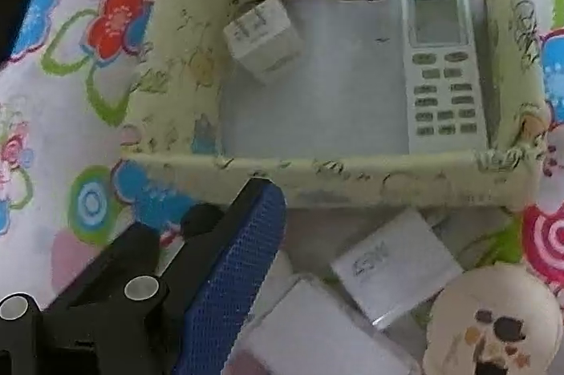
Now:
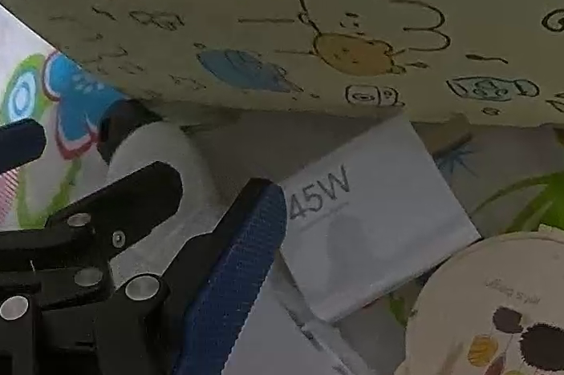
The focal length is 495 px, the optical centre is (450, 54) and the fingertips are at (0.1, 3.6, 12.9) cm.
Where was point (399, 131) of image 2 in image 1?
[411, 217]
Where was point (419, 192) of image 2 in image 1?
[426, 252]
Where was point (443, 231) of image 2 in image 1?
[442, 271]
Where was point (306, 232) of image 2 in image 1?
[365, 282]
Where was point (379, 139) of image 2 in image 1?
[400, 224]
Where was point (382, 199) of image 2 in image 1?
[406, 258]
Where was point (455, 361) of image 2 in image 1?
[457, 344]
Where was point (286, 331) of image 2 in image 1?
[362, 339]
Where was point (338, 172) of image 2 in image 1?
[380, 246]
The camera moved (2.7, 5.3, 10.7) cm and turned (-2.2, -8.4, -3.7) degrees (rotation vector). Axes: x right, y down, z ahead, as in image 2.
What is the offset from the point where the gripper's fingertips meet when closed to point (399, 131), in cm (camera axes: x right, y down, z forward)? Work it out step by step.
Match in image 1: (411, 217)
Lens distortion: small
Corrected for the turn = (411, 217) rotated by (2.2, 8.4, 3.7) degrees = (474, 195)
Parallax in x = 474 - 399 = 75 px
Pixels from centre = 474 - 450 = 24 px
Depth = (focal length × move right - pixels from centre × move ahead) / parallax = (495 × 2.7 - 24 × 10.7) / 75 = (1336.5 - 256.8) / 75 = 1079.7 / 75 = 14.4 cm
Right of the camera = (x - centre x) × depth / focal length = (399 - 450) × 14.4 / 495 = -1.5 cm
Down from the camera = (y - centre y) × depth / focal length = (131 - 54) × 14.4 / 495 = 2.2 cm
From the fingertips = (right, down, depth) - fingertips = (-1.5, 2.2, 14.4) - (0.1, 3.6, 12.9) = (-1.6, -1.4, 1.5) cm
Between the fingers? no
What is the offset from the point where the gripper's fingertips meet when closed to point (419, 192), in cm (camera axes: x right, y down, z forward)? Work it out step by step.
Match in image 1: (426, 252)
Lens distortion: large, but it has little effect on this depth
Corrected for the turn = (426, 252) rotated by (2.2, 8.4, 3.7) degrees = (487, 231)
Parallax in x = 487 - 419 = 68 px
Pixels from centre = 487 - 450 = 37 px
Depth = (focal length × move right - pixels from centre × move ahead) / parallax = (495 × 2.7 - 37 × 10.7) / 68 = (1336.5 - 395.9) / 68 = 940.6 / 68 = 13.8 cm
Right of the camera = (x - centre x) × depth / focal length = (419 - 450) × 13.8 / 495 = -0.9 cm
Down from the camera = (y - centre y) × depth / focal length = (192 - 54) × 13.8 / 495 = 3.8 cm
From the fingertips = (right, down, depth) - fingertips = (-0.9, 3.8, 13.8) - (0.1, 3.6, 12.9) = (-1.0, 0.2, 0.9) cm
Between the fingers? maybe
